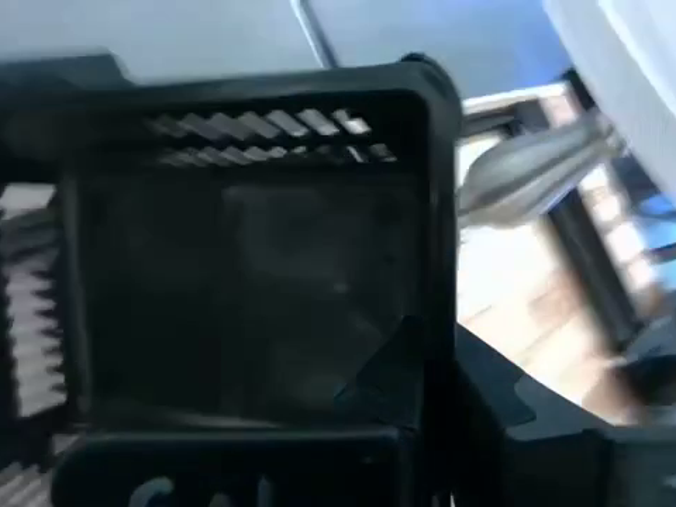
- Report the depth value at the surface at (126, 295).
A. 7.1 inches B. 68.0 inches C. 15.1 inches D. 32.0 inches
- A. 7.1 inches
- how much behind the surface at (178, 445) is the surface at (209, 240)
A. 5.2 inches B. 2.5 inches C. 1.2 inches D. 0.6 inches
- A. 5.2 inches
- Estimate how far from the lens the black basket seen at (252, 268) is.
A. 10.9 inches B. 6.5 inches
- B. 6.5 inches
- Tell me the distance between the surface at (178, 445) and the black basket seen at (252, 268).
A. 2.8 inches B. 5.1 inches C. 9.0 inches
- B. 5.1 inches
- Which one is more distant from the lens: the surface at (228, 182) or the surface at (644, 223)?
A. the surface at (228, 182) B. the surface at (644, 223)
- B. the surface at (644, 223)
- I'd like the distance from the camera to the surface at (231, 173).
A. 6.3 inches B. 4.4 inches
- A. 6.3 inches
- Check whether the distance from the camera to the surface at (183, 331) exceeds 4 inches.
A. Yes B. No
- A. Yes
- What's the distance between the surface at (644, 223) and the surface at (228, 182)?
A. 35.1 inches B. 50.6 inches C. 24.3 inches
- C. 24.3 inches
